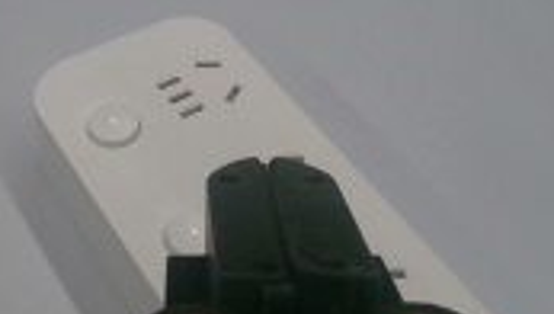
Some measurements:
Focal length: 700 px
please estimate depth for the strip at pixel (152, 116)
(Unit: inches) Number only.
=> 7.8
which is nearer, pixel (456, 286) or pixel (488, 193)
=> pixel (456, 286)
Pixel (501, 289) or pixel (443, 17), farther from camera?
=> pixel (443, 17)
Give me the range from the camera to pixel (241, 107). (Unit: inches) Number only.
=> 8.1
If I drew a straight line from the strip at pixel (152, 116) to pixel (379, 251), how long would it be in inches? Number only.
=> 2.9
